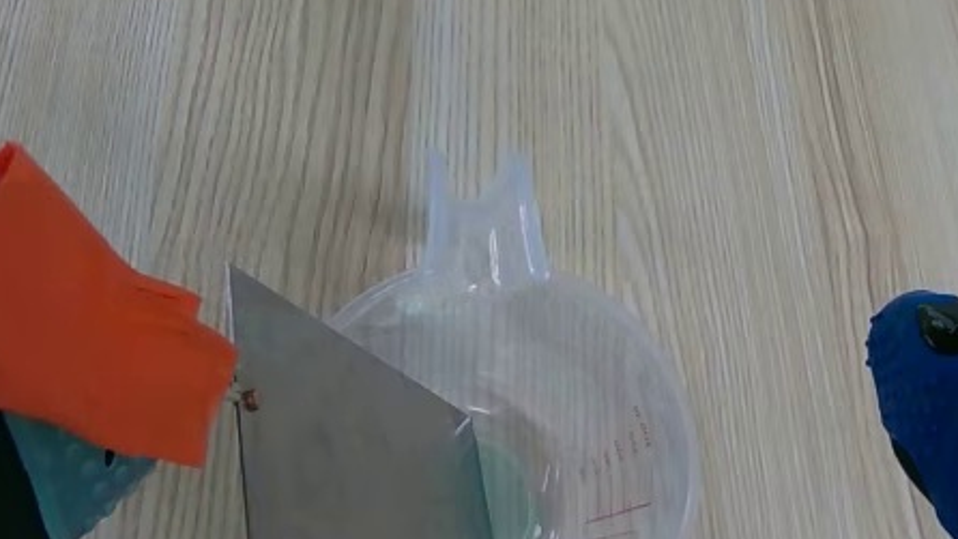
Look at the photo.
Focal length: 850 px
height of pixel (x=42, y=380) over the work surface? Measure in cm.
about 17.8 centimetres
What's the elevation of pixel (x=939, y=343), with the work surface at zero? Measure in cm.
about 18.8 centimetres
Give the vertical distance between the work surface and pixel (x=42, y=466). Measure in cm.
about 16.7 centimetres
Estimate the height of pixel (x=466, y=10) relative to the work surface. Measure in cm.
about 0.0 centimetres
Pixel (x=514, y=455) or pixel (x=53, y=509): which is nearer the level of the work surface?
pixel (x=514, y=455)
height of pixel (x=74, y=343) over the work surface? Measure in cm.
about 17.8 centimetres
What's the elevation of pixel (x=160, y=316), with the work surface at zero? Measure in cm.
about 17.2 centimetres
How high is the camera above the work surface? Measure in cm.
about 26.8 centimetres
